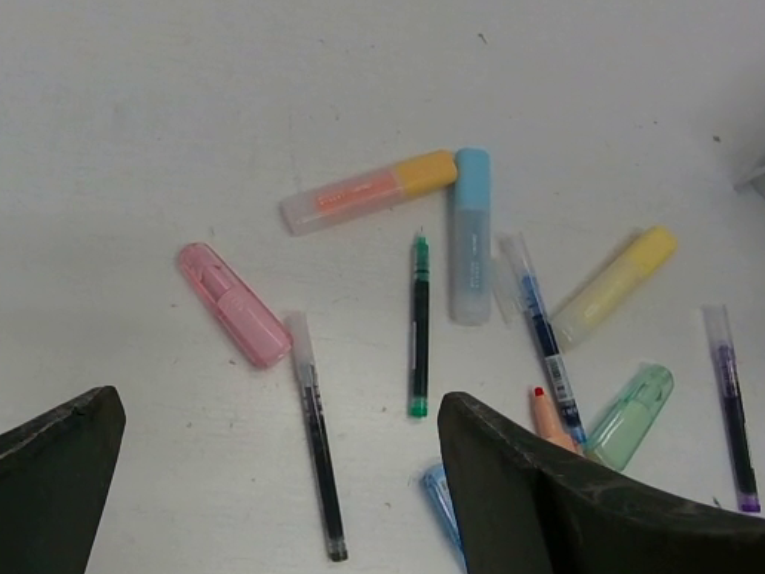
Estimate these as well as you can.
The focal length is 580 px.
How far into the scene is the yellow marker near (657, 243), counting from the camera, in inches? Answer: 15.7
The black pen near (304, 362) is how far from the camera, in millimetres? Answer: 340
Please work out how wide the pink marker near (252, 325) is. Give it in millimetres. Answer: 25
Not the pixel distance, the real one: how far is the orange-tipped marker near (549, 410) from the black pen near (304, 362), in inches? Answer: 6.2
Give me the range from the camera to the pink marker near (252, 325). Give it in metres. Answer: 0.331
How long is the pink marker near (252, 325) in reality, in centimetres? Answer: 8.6
